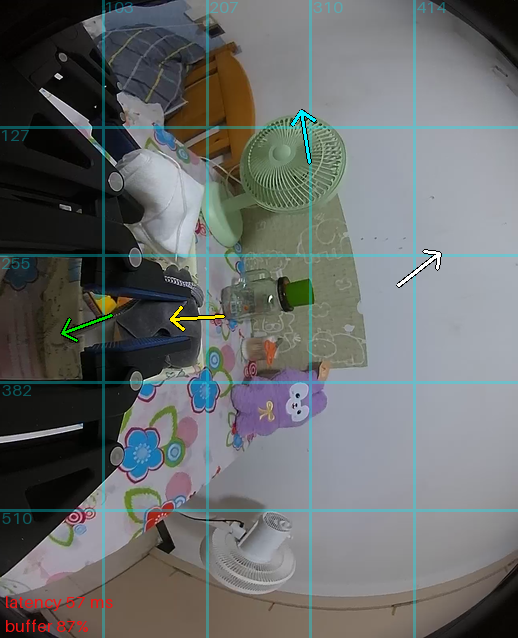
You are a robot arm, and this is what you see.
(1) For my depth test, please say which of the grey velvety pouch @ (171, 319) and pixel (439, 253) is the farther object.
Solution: Pixel (439, 253).
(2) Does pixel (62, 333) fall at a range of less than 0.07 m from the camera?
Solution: No.
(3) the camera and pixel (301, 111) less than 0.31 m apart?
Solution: No.
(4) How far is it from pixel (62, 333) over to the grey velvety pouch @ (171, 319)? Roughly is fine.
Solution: Approx. 0.12 m.
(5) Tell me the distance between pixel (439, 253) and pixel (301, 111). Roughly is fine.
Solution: Approx. 0.59 m.
